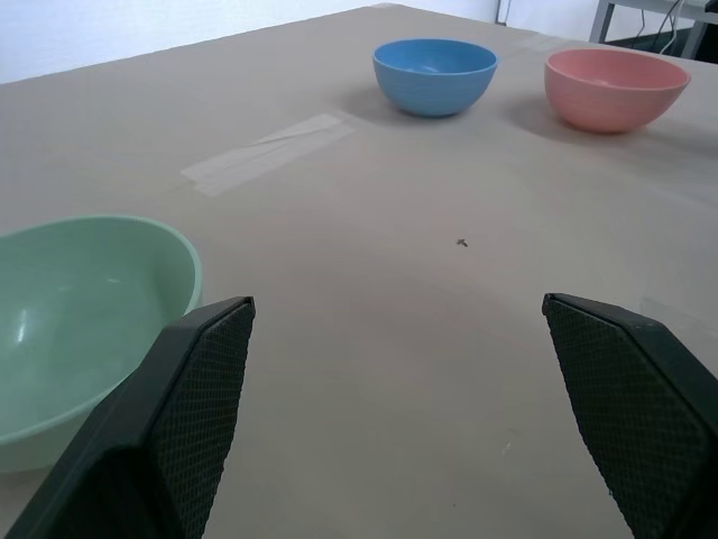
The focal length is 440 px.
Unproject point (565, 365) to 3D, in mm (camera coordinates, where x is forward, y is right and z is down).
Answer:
(93, 43, 20)

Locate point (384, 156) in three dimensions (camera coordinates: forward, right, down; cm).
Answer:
(40.6, 2.2, -10.6)

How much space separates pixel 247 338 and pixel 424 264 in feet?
0.665

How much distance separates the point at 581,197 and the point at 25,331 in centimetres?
38.2

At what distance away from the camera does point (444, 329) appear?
246 mm

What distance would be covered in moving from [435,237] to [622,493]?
0.246 metres

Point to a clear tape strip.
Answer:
[270, 151]

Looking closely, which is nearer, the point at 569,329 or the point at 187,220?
the point at 569,329

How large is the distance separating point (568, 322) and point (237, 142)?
40.3cm

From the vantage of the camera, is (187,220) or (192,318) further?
(187,220)

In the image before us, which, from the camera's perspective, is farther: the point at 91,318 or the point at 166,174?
the point at 166,174

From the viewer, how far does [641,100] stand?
38.3 centimetres

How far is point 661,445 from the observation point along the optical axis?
0.064 metres

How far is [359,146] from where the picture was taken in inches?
16.64

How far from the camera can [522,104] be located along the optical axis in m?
0.495

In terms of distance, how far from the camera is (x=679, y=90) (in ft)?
1.255

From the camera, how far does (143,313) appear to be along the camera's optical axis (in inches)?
9.38

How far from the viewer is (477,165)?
0.391m
